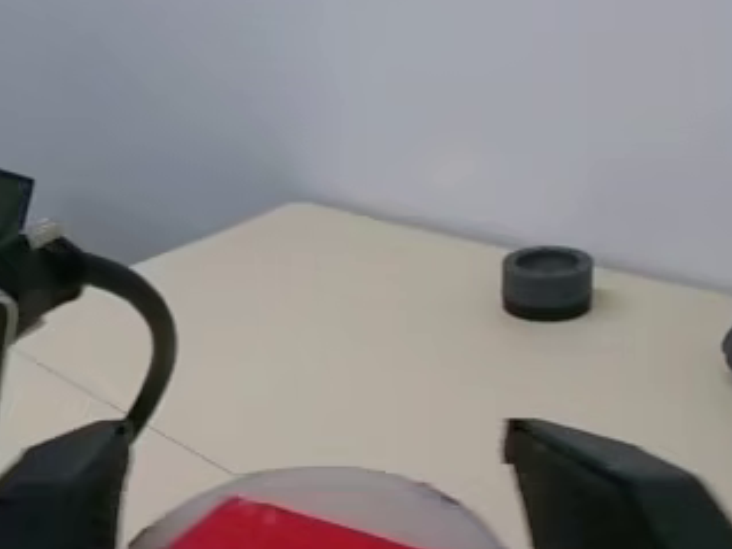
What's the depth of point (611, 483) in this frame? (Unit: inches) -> 3.3 in
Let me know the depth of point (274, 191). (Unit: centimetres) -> 90.1 cm
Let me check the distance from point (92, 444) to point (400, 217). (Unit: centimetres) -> 74.7 cm
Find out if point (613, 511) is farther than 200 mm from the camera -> no
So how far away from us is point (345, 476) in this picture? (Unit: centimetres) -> 9.2 cm
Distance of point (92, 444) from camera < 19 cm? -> yes
